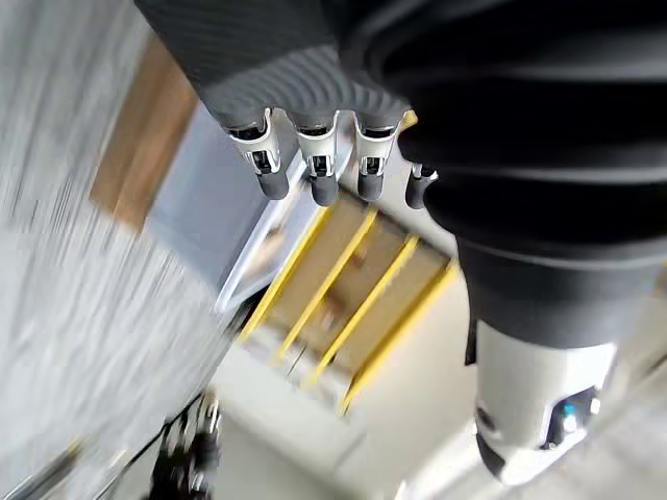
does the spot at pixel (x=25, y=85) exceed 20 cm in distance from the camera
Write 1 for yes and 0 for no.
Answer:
1
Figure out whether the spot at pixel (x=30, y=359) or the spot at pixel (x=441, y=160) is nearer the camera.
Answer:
Comparing the spot at pixel (x=441, y=160) with the spot at pixel (x=30, y=359), the nearer to the camera is the spot at pixel (x=441, y=160).
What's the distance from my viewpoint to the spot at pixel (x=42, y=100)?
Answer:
Looking through the camera, the spot at pixel (x=42, y=100) is about 54.9 cm away.
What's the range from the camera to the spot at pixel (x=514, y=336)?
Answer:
From the viewpoint of this photo, the spot at pixel (x=514, y=336) is 6.8 cm away.
